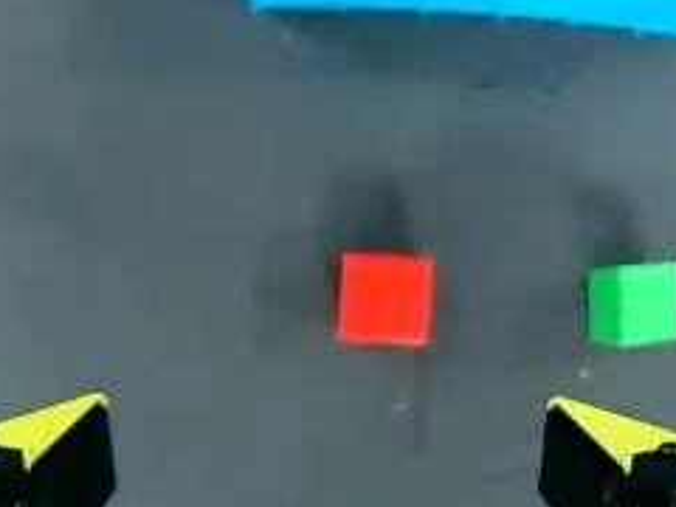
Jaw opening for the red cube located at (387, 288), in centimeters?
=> 3.2 centimeters
